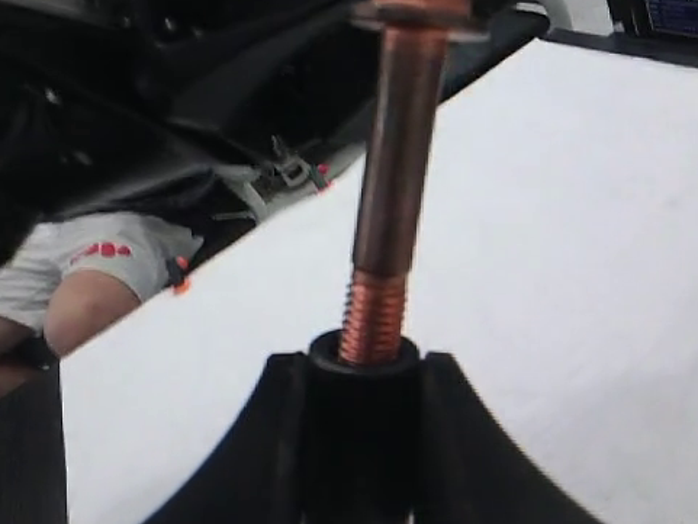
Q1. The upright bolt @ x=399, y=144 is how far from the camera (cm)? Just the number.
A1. 9.6

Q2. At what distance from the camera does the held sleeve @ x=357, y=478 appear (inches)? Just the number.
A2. 4.1

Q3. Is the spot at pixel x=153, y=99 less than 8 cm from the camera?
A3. no

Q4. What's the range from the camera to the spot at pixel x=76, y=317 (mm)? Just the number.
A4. 1140

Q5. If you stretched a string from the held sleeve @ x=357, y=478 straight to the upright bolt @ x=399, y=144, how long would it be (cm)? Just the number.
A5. 4.8

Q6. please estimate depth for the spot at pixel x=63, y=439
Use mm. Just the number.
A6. 600

